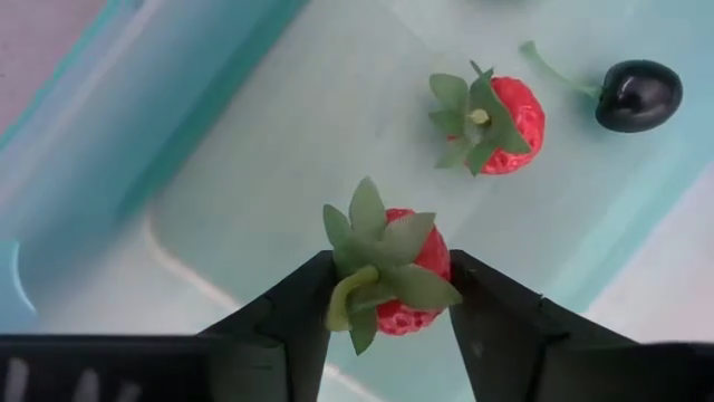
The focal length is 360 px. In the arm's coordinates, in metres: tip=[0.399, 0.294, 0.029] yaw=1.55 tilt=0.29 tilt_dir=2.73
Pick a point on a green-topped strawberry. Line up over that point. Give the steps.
Green-topped strawberry: pixel (393, 294)
Going straight down, the gripper lands at: (393, 267)
Error right in the picture ≈ -0.005 m
Error up in the picture ≈ -0.001 m
Picture right, in the arm's axes = (cos(yaw), sin(yaw)) = (cos(1.55), sin(1.55)) = (0.021, 1.000)
Picture up, in the arm's axes = (-sin(yaw), cos(yaw)) = (-1.000, 0.021)
Move = error right × picture right + error up × picture up = -0.005 × (0.021, 1.000) + (-0.001) × (-1.000, 0.021) = (0.001, -0.005) m
New position = tip + move = (0.399, 0.294) + (0.001, -0.005) = (0.400, 0.289) m
Distance to move = √(0.001² + (-0.005)²) = 0.005 m
Already lined up (within 0.02 m)? 0.005 < 0.02, so yes
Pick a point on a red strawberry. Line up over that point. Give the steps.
Red strawberry: pixel (403, 319)
Going straight down, the gripper lands at: (393, 267)
Error right in the picture ≈ -0.002 m
Error up in the picture ≈ -0.008 m
Picture right, in the arm's axes = (cos(yaw), sin(yaw)) = (cos(1.55), sin(1.55)) = (0.021, 1.000)
Picture up, in the arm's axes = (-sin(yaw), cos(yaw)) = (-1.000, 0.021)
Move = error right × picture right + error up × picture up = -0.002 × (0.021, 1.000) + (-0.008) × (-1.000, 0.021) = (0.008, -0.002) m
New position = tip + move = (0.399, 0.294) + (0.008, -0.002) = (0.407, 0.292) m
Distance to move = √(0.008² + (-0.002)²) = 0.008 m
Already lined up (within 0.02 m)? 0.008 < 0.02, so yes
